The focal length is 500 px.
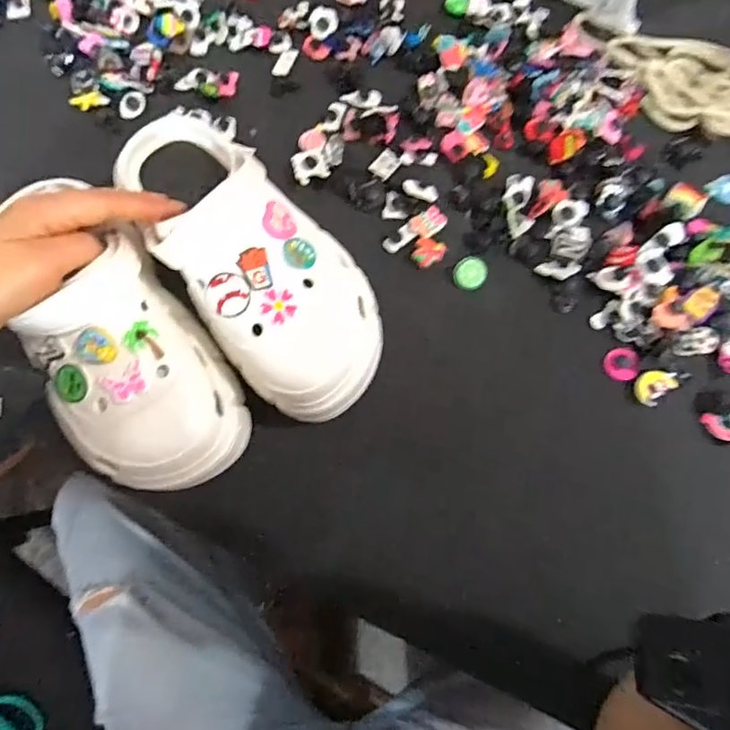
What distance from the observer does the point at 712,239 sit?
0.408m

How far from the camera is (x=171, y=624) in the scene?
1.726 ft

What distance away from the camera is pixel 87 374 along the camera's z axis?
1.046 ft

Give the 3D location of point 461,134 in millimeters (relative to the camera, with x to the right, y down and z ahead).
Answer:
(87, -208, 454)

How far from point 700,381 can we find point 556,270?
0.140m

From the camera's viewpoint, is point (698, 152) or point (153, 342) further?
point (698, 152)

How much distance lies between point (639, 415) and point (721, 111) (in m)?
0.302

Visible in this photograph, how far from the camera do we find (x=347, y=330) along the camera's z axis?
33.8 cm

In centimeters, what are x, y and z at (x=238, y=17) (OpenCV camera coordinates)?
(-12.6, -34.5, 49.8)

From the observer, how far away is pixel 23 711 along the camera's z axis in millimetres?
620

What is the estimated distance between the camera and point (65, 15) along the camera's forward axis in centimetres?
48.9

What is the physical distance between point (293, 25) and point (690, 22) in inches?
19.43

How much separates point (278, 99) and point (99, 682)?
2.011 ft

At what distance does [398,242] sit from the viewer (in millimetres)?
428

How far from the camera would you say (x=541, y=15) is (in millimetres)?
492

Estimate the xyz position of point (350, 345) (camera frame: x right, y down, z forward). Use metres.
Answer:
(-0.010, -0.013, 0.339)

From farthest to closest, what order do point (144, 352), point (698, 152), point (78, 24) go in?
point (78, 24), point (698, 152), point (144, 352)

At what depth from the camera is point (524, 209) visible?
436 millimetres

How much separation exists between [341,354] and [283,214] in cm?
10.3

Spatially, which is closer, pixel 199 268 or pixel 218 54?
pixel 199 268

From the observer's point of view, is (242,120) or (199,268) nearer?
(199,268)

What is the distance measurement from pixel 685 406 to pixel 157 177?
0.445 metres

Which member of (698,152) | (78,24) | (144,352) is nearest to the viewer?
(144,352)
